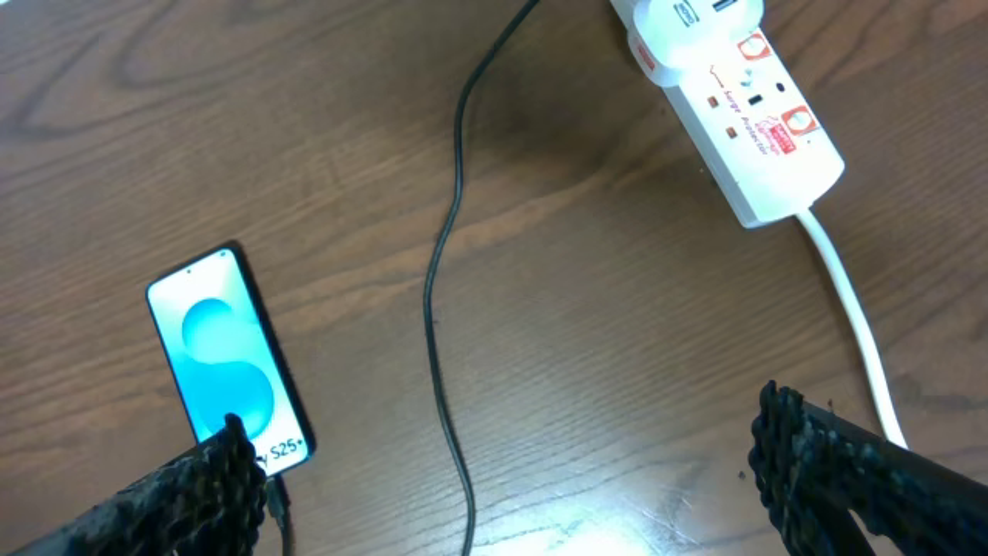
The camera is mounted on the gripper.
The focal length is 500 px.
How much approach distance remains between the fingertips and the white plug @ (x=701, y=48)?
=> 23.6 centimeters
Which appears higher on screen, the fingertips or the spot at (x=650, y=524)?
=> The fingertips
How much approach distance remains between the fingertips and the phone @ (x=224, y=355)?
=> 21.4 centimeters
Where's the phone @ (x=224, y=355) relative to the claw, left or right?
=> Left
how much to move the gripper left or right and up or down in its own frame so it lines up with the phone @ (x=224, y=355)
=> 18.3 centimeters left / 12.0 centimeters down
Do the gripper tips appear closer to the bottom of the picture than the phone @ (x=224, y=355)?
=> Yes
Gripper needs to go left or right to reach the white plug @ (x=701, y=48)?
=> Right
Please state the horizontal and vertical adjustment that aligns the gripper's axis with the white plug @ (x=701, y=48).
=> 11.8 centimeters right / 7.1 centimeters up
